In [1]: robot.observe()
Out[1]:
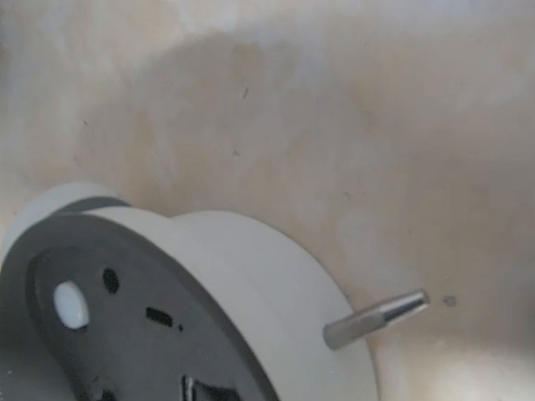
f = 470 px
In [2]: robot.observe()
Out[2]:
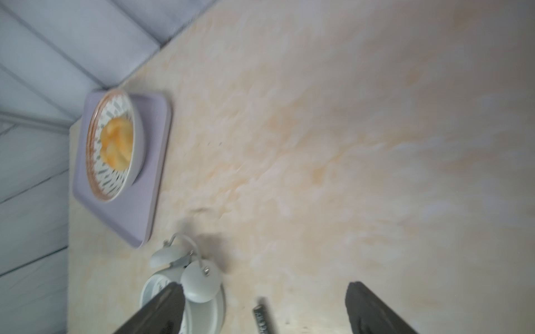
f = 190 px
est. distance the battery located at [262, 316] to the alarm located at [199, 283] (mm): 79
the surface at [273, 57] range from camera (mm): 228
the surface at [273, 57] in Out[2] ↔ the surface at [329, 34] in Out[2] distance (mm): 66
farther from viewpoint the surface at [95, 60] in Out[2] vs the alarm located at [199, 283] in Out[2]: surface at [95, 60] in Out[2]
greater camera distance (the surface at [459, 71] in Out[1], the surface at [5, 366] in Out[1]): surface at [5, 366] in Out[1]
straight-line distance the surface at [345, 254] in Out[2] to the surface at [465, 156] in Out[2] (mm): 119
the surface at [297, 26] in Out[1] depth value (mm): 126
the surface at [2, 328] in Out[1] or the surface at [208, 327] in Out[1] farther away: surface at [2, 328] in Out[1]
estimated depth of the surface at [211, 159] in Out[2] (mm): 277
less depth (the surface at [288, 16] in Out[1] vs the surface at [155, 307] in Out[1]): surface at [155, 307] in Out[1]
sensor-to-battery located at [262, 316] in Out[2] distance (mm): 211
